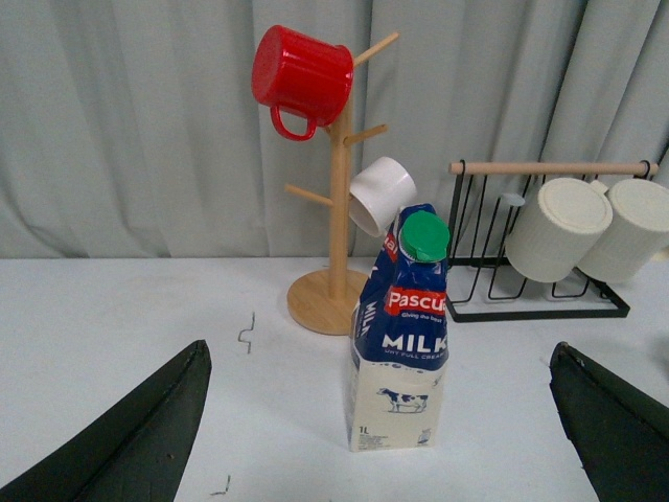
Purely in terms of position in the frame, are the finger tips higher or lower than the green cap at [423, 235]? lower
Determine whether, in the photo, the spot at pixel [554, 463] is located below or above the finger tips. below
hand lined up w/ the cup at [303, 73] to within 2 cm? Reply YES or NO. NO
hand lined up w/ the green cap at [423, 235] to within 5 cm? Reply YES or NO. NO
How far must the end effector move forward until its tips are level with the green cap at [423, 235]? 15.3 cm
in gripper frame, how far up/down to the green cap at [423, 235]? 4.8 cm down
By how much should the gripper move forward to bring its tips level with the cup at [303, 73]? 29.7 cm
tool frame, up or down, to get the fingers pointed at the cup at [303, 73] up
